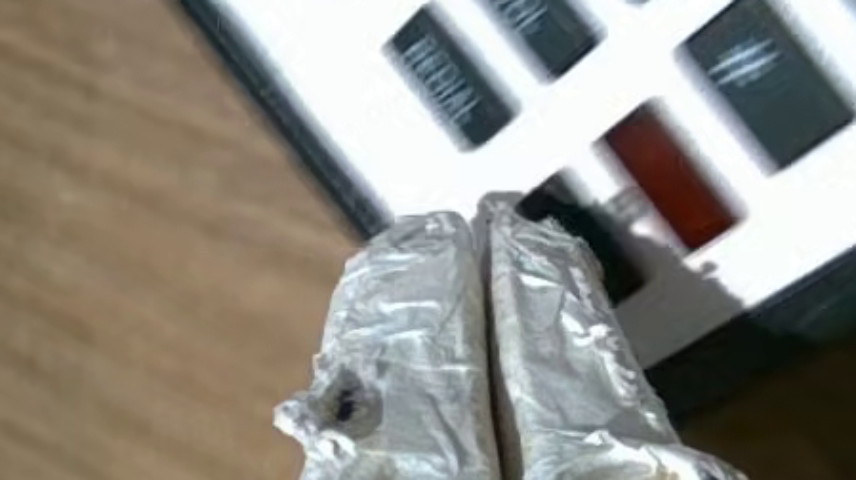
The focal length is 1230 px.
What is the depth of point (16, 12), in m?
0.186
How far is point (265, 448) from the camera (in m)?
0.194
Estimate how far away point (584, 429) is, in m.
0.095
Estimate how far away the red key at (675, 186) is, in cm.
10.9
